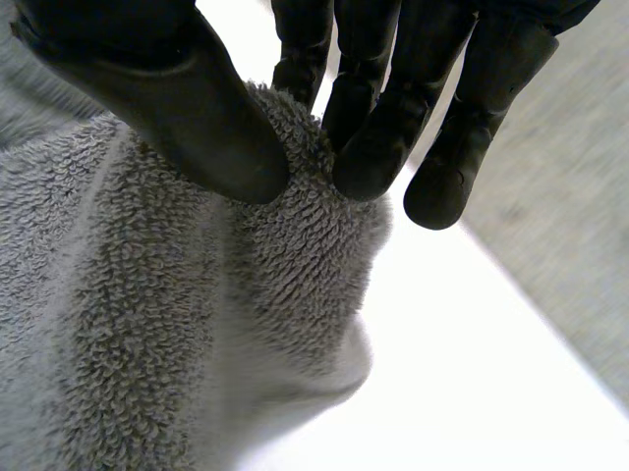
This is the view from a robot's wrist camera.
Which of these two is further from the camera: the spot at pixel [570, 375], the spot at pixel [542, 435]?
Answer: Looks like the spot at pixel [570, 375].
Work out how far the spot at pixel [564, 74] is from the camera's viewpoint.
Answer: It's roughly 0.537m from the lens.
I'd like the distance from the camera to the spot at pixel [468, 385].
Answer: Close to 0.426m.
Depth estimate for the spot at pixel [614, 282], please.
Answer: 0.525m.
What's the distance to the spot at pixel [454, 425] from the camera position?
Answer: Around 0.386m.
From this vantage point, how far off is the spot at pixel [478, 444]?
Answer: I'd say 0.385m.
